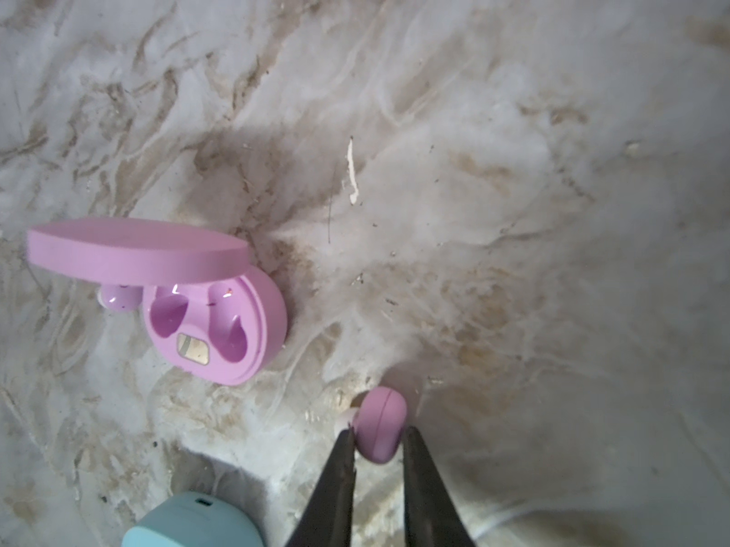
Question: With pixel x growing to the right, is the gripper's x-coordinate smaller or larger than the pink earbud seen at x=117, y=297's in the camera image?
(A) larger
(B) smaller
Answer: (A)

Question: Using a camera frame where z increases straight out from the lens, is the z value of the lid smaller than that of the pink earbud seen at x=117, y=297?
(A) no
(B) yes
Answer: (B)

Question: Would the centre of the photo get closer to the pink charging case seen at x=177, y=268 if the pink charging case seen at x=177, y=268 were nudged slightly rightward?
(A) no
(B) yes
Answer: (B)

